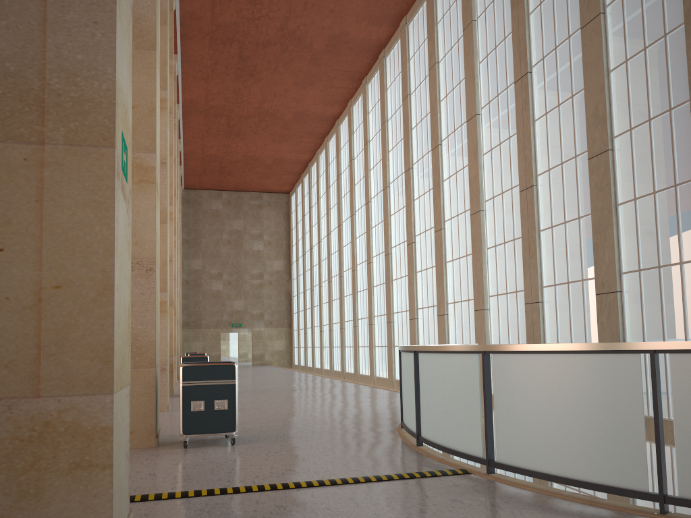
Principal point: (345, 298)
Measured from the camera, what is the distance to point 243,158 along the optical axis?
1931 inches

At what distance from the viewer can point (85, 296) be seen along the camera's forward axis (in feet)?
16.1

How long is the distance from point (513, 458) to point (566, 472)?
84cm

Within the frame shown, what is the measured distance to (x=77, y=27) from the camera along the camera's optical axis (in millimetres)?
5052

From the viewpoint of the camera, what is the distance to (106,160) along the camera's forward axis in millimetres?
5024

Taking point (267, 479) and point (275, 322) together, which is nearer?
point (267, 479)

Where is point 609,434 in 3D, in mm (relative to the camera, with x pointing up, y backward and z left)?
(-1497, -6542, -2894)

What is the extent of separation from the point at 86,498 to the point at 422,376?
642cm

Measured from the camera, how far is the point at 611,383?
6.54m

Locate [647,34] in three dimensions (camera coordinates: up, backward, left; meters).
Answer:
(6.01, -13.61, -6.88)

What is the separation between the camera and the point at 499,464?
789cm

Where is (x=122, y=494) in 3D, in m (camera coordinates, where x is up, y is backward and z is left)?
(-1.81, -5.50, 2.06)

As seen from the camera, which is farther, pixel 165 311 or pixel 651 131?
pixel 165 311

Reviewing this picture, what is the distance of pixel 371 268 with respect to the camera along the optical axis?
111 ft

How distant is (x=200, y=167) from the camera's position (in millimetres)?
51334

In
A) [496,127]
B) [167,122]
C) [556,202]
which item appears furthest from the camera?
[496,127]

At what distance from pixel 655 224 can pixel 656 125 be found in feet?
7.32

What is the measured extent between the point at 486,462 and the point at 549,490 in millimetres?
1112

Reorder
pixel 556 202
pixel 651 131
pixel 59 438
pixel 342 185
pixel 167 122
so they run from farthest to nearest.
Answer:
pixel 342 185
pixel 167 122
pixel 556 202
pixel 651 131
pixel 59 438

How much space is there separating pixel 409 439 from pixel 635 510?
5309mm

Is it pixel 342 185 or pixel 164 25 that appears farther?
pixel 342 185

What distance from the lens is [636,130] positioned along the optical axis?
14.0 meters

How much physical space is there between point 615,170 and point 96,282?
13.3 metres
